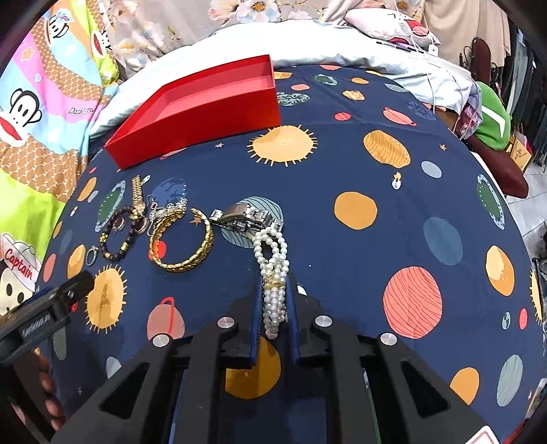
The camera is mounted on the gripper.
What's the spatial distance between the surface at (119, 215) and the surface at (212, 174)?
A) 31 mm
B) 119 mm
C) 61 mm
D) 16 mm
B)
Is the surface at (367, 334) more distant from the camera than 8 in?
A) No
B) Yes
A)
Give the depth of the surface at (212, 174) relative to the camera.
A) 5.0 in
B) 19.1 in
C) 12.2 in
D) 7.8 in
D)
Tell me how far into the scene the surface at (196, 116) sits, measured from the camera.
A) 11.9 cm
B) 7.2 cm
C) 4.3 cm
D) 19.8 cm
D)
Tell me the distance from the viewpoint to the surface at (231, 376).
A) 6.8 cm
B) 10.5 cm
B)
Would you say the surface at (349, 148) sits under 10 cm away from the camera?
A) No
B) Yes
A)
